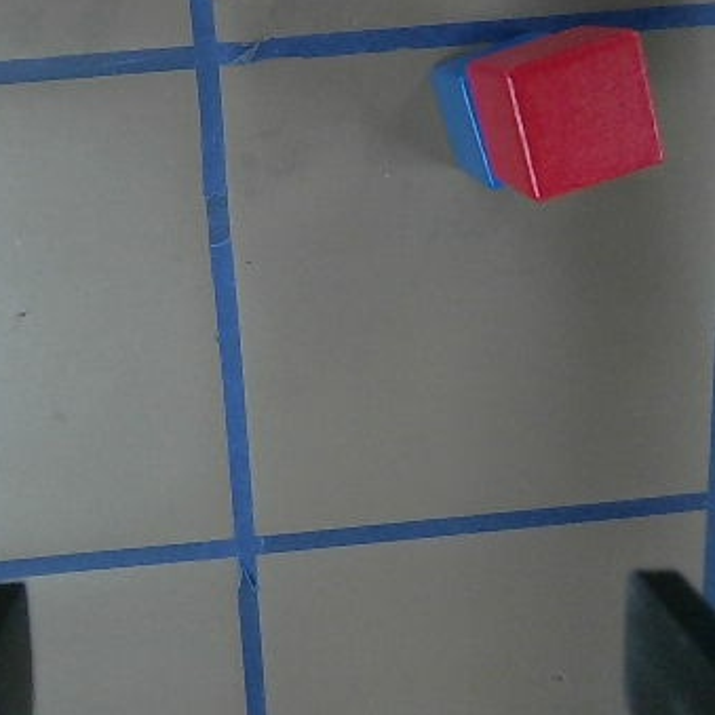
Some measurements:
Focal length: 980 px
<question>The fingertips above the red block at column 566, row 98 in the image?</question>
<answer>no</answer>
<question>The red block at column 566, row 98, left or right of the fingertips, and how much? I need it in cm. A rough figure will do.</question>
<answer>10 centimeters to the right</answer>
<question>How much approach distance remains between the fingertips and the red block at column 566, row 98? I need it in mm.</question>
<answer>192 millimeters</answer>
